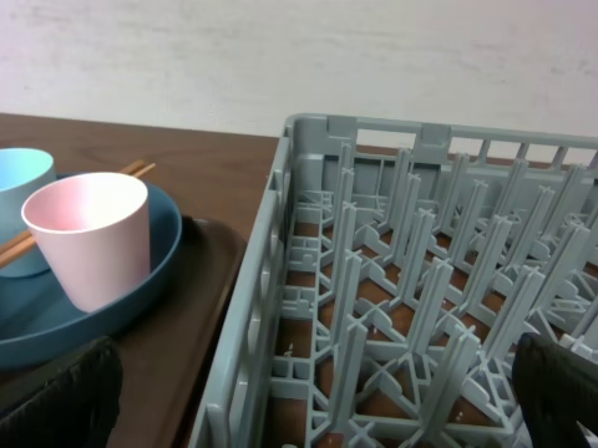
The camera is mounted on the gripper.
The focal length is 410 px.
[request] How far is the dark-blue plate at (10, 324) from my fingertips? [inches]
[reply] Something like 11.1 in.
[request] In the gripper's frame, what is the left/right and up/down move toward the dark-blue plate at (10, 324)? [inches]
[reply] It's 8.3 in left and 4.4 in down in the gripper's frame.
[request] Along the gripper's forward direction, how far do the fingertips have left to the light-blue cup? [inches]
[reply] About 9.2 in along the axis.
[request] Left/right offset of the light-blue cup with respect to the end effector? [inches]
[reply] Probably 9.3 in left.
